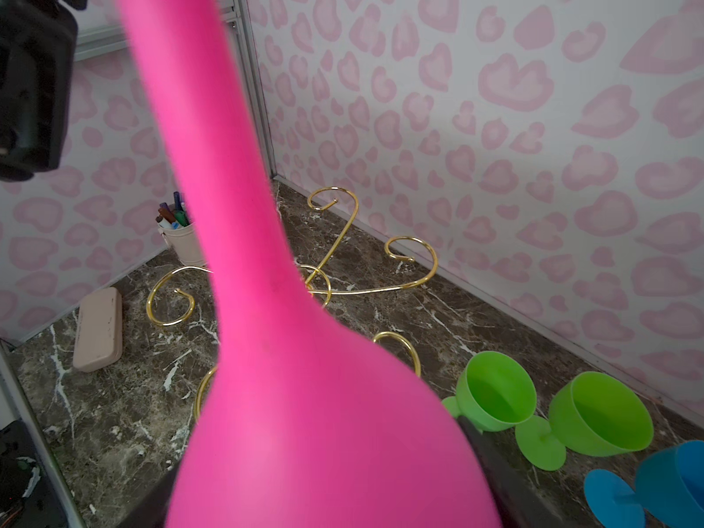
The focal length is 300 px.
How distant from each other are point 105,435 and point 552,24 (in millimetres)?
863

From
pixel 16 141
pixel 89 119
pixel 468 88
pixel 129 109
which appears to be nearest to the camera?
pixel 16 141

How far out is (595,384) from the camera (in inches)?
15.65

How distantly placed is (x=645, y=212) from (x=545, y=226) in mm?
120

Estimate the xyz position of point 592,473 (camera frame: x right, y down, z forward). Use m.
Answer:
(0.363, 0.297, 0.465)

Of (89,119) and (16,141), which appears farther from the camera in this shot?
(89,119)

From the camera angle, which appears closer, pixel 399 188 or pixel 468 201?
pixel 468 201

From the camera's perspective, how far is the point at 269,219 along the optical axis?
0.183ft

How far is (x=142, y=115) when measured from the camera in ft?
2.007

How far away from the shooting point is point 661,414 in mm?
526

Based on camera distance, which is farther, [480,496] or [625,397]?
[625,397]

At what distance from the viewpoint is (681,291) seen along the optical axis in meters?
0.459

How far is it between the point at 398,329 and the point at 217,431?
56.4cm

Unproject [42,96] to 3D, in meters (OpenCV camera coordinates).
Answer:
(-0.123, -0.062, 0.111)

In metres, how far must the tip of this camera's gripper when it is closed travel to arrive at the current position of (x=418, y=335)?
0.528

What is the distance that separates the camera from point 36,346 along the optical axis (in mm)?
554

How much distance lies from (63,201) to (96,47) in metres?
0.284

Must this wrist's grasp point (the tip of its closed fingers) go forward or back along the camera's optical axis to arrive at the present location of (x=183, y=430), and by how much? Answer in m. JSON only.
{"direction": "forward", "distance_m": 0.383}

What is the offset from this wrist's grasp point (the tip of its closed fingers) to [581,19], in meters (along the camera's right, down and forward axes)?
(0.280, -0.327, 0.277)

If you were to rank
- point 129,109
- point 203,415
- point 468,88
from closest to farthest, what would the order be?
point 203,415 → point 468,88 → point 129,109

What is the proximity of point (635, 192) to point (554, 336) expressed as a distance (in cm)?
29.9

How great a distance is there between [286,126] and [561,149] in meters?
0.624

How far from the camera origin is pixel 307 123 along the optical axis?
0.743 m

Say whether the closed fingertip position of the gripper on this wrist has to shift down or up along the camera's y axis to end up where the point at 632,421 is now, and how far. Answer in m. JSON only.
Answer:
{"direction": "down", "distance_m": 0.126}

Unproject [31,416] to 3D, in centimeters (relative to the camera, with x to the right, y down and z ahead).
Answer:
(-55.1, 24.5, 47.7)

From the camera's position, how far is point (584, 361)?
583mm

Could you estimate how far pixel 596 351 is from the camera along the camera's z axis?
0.598 m
